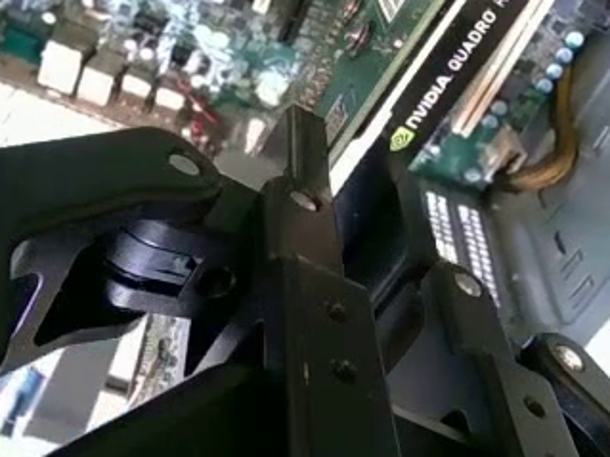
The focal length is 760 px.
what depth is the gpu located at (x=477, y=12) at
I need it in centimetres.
12.9

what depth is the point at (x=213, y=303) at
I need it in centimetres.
11.2

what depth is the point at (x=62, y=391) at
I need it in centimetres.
41.7

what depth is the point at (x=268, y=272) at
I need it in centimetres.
9.8

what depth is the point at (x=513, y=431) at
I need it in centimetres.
8.5

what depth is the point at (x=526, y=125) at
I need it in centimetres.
39.4

